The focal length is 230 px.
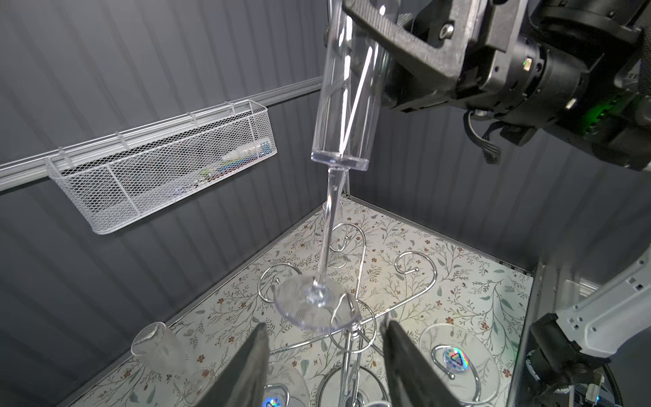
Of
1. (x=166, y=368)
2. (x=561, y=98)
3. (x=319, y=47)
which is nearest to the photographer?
(x=561, y=98)

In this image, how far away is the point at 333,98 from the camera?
6.02 inches

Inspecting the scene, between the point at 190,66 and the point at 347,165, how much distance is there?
0.542 meters

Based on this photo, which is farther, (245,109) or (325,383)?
(245,109)

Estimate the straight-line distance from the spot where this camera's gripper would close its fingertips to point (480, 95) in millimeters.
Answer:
163

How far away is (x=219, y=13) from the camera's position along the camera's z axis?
0.518m

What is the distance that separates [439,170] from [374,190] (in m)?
0.299

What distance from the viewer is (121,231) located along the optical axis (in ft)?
1.703

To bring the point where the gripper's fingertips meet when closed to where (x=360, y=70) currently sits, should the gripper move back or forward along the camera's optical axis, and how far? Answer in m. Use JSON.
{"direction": "forward", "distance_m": 0.055}

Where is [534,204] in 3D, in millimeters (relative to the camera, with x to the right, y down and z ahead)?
(563, 2, 612)

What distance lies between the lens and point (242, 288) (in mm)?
703

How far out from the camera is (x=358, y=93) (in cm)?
15.1

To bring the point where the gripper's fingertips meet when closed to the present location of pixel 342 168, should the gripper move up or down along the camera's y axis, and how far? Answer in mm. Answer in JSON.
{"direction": "up", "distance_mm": 74}

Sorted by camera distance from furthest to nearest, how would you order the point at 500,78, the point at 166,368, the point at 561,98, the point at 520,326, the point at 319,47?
the point at 319,47
the point at 520,326
the point at 166,368
the point at 561,98
the point at 500,78

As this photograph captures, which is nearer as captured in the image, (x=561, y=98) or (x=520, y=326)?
(x=561, y=98)

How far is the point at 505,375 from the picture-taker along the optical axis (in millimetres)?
474

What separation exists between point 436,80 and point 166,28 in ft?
1.866

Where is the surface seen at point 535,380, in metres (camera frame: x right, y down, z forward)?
(0.420, 0.329, 0.454)

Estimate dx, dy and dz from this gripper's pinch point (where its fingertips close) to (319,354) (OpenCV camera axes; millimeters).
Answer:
(-14, 285, 447)

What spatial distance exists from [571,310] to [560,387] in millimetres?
152

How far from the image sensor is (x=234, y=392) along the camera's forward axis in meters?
0.061

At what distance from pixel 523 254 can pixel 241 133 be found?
34.07 inches

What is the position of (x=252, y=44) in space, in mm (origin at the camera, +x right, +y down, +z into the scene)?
(-192, -389, 595)

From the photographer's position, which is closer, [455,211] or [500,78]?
[500,78]

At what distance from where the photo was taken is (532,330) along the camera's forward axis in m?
0.442

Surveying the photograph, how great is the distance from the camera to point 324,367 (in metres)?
0.518

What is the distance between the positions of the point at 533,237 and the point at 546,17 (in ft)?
2.258
